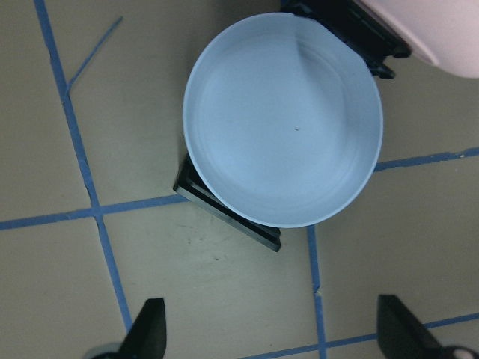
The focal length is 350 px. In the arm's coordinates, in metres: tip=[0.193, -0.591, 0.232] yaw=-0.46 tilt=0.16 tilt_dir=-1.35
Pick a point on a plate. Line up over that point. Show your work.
Plate: pixel (283, 112)
Going straight down, the gripper lands at: (236, 196)
Error right in the image ≈ 0.052 m
Error up in the image ≈ 0.077 m
Image right, in the arm's axes = (cos(yaw), sin(yaw)) = (cos(-0.46), sin(-0.46)) = (0.896, -0.444)
Image up, in the arm's axes = (-sin(yaw), cos(yaw)) = (0.444, 0.896)
Move = error right × image right + error up × image up = 0.052 × (0.896, -0.444) + 0.077 × (0.444, 0.896) = (0.081, 0.046) m
New position = tip + move = (0.193, -0.591) + (0.081, 0.046) = (0.274, -0.545) m
Length of the move = √(0.081² + 0.046²) = 0.093 m
Lined up before moving (within 0.02 m)? 0.093 ≥ 0.02, so no
